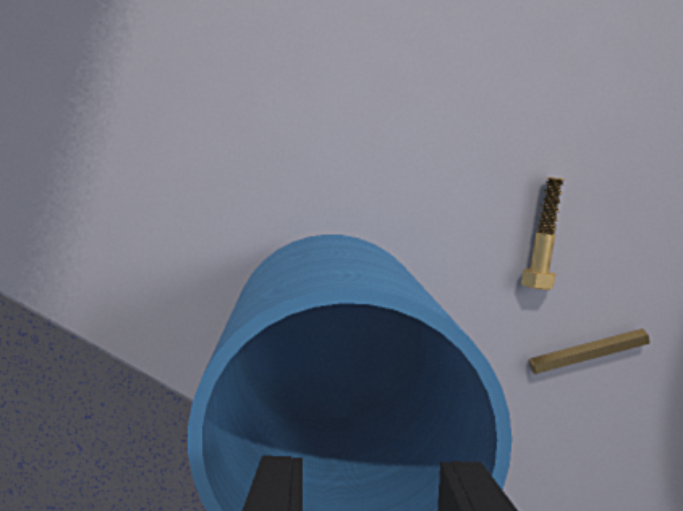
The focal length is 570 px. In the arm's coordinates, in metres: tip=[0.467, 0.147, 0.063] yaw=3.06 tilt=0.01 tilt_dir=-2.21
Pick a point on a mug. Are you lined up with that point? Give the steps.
Mug: at (345, 398)
Where the gripper would land: (341, 353)
Offset right in the image ≈ 0.002 m
Offset up in the image ≈ -0.016 m
Image right, in the arm's axes = (cos(yaw), sin(yaw)) = (cos(3.06), sin(3.06)) = (-0.997, 0.082)
Image up, in the arm's axes = (-sin(yaw), cos(yaw)) = (-0.082, -0.997)
Move = offset right · image right + offset up · image up = 0.002 · (-0.997, 0.082) + (-0.016) · (-0.082, -0.997) = (-0.001, 0.016) m
Target = tip + move = (0.467, 0.147) + (-0.001, 0.016) = (0.466, 0.163) m
Distance to move = √((-0.001)² + 0.016²) = 0.016 m
Lined up (within 0.02 m)? 0.016 < 0.02, so yes
